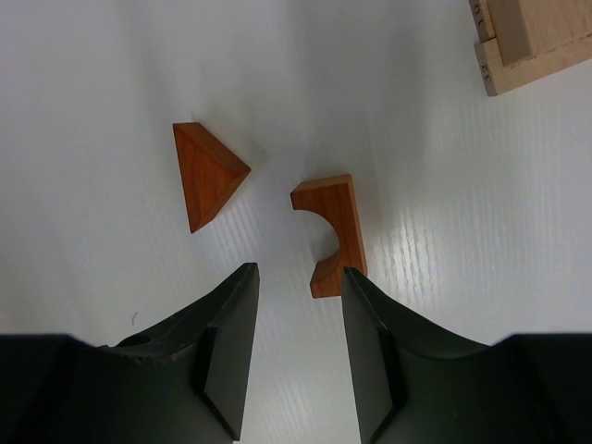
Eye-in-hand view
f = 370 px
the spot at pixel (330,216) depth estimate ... 18.2 cm
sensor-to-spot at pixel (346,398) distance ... 24.4 cm
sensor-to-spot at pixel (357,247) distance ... 18.4 cm
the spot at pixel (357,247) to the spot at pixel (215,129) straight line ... 10.4 cm
